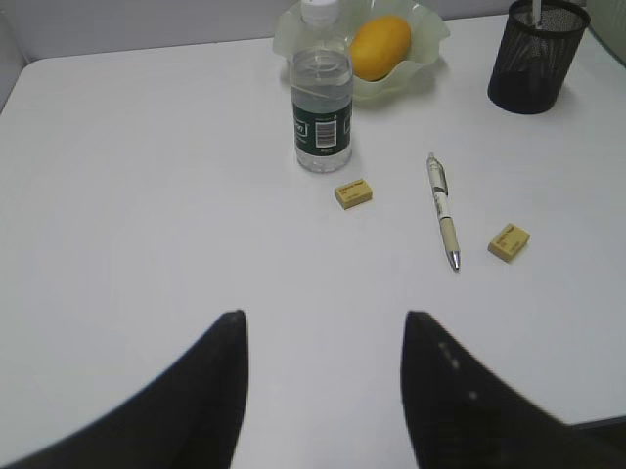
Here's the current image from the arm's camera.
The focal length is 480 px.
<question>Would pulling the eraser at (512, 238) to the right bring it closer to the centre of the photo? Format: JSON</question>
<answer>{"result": "no"}</answer>
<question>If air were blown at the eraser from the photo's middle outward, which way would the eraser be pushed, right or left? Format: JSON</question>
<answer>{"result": "right"}</answer>
